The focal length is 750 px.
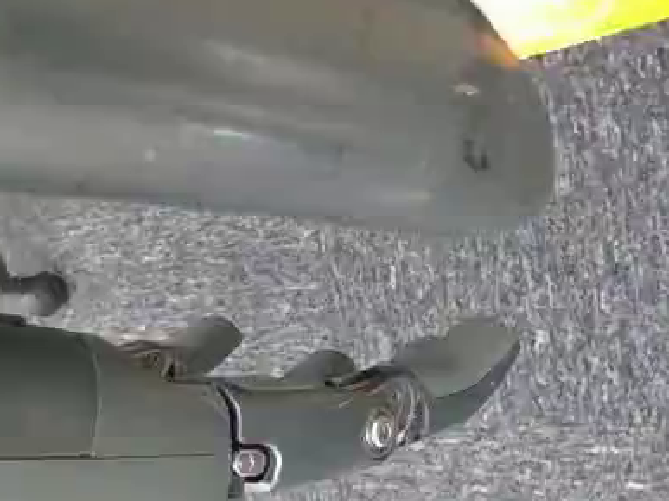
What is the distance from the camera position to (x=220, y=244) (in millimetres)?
761

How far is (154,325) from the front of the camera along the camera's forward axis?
0.82 meters

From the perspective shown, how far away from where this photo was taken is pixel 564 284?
556 millimetres

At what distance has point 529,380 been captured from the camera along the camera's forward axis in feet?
1.89

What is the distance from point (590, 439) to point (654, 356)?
7.9cm

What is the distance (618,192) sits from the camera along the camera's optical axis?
53.0cm

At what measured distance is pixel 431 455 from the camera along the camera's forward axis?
2.057 ft

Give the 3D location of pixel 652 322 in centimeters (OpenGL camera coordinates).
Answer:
(21.9, -5.0, -52.1)

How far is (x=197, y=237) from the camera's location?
777mm

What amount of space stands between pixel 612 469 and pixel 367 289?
24.4cm

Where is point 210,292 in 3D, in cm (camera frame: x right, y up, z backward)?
(-12.9, -4.4, -77.2)

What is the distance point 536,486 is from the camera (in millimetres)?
575

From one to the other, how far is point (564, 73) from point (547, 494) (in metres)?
0.32

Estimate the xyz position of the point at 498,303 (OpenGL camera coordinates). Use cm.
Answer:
(12.8, -4.1, -58.7)

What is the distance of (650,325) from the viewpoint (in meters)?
0.52
